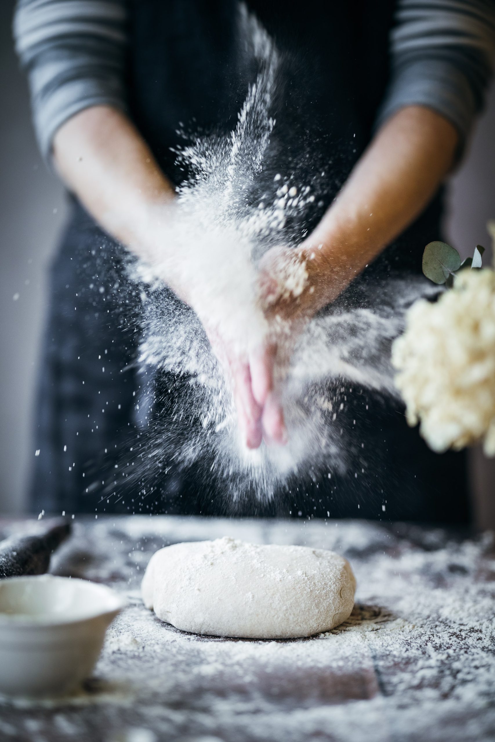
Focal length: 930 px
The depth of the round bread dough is 81.5 centimetres.
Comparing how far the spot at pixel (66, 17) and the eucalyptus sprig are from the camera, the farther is the spot at pixel (66, 17).
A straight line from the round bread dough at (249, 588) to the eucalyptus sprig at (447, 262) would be 33.4 centimetres long.
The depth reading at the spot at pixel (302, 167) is 108.3 centimetres.
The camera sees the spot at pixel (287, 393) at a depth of 93.8 centimetres.
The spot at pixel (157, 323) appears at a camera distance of 96.3 centimetres.
